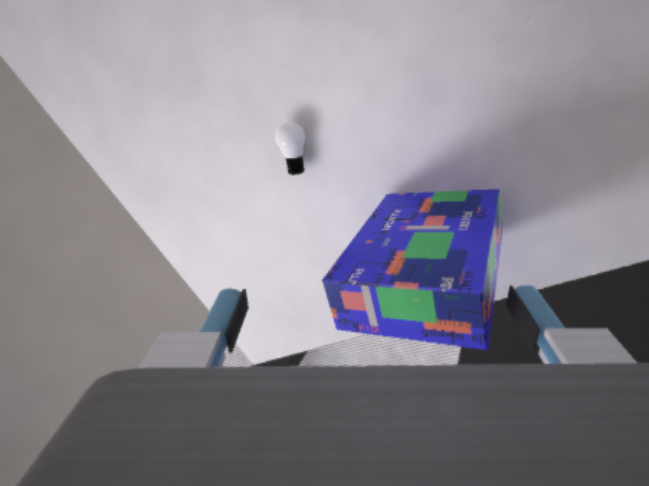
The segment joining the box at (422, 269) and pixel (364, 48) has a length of 0.131 meters.
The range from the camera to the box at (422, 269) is 0.162 meters.
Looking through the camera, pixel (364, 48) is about 0.204 meters away.
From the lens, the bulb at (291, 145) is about 0.240 meters away.
